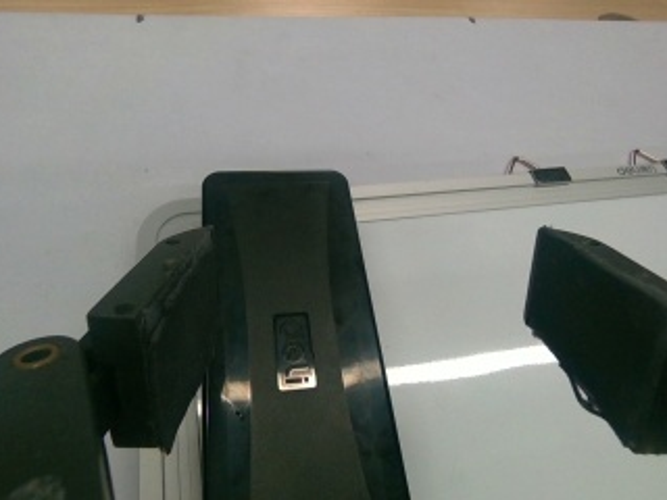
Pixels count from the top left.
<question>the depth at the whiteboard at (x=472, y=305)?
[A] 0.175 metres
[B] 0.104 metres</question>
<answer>A</answer>
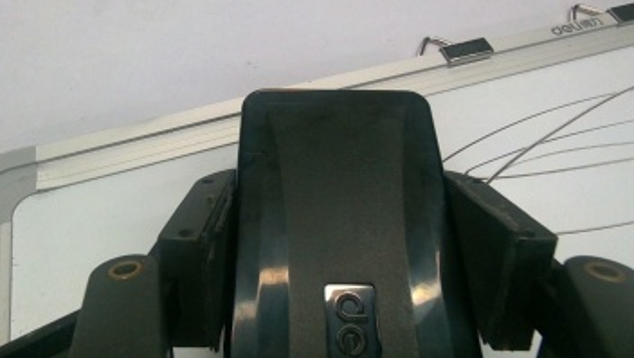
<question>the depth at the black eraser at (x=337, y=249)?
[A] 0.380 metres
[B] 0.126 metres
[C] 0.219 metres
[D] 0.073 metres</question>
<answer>D</answer>
